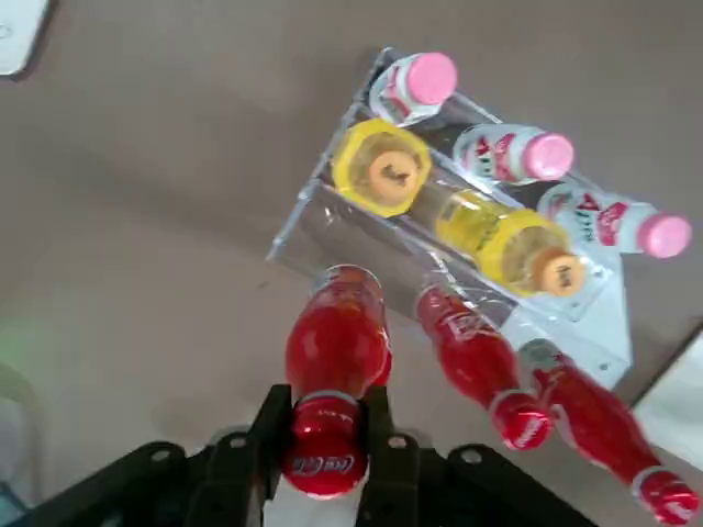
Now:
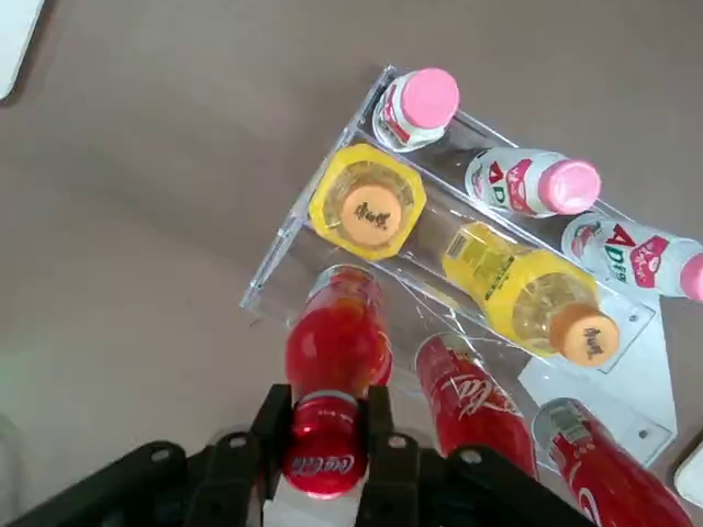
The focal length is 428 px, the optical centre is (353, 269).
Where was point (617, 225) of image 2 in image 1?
[586, 193]
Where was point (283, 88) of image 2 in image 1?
[288, 66]
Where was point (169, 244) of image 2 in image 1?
[180, 213]
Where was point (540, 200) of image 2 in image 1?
[522, 168]
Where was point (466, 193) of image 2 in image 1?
[455, 164]
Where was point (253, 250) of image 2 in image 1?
[259, 218]
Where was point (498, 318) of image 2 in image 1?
[486, 265]
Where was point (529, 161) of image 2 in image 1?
[513, 135]
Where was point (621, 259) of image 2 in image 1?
[588, 222]
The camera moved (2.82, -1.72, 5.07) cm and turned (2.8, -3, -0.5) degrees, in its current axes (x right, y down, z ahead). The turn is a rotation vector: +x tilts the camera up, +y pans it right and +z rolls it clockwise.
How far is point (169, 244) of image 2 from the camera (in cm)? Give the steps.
Match in image 1: (180, 213)
Lens distortion: small
Without the rotation = (180, 213) rotated by (-2.8, 3, 0.5) degrees = (207, 234)
Disparity in x = 207 - 169 = 38 px
Pixels from centre = 207 - 353 = -146 px
Depth = (focal length * move right - pixels from centre * move ahead) / disparity = (428 * 2.82 - (-146) * 5.07) / 38 = (1206.96 - (-740.22)) / 38 = 1947.18 / 38 = 51.2 cm
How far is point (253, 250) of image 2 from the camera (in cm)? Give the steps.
Match in image 1: (259, 218)
Lens distortion: small
Without the rotation = (259, 218) rotated by (-2.8, 3, 0.5) degrees = (283, 239)
Disparity in x = 283 - 253 = 30 px
Pixels from centre = 283 - 353 = -70 px
Depth = (focal length * move right - pixels from centre * move ahead) / disparity = (428 * 2.82 - (-70) * 5.07) / 30 = (1206.96 - (-354.9)) / 30 = 1561.86 / 30 = 52.1 cm
